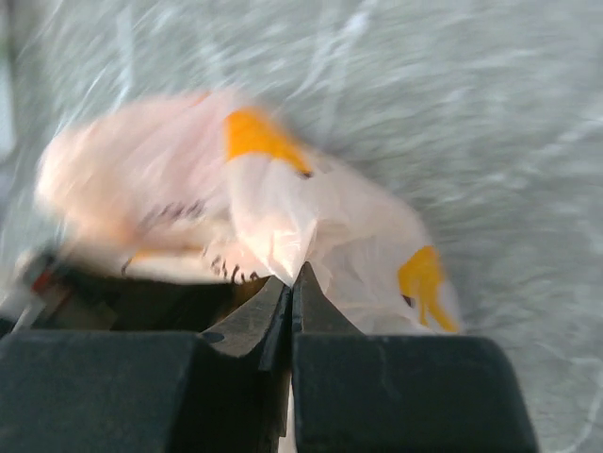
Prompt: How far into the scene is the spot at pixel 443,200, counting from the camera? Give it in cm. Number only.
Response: 26.1

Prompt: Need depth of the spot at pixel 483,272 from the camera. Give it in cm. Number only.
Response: 24.6

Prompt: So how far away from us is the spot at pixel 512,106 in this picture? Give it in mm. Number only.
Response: 248

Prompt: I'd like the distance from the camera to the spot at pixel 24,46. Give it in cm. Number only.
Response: 49.5

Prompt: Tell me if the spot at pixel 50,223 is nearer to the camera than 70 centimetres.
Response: yes

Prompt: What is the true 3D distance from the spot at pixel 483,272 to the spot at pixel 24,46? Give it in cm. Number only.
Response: 62.2

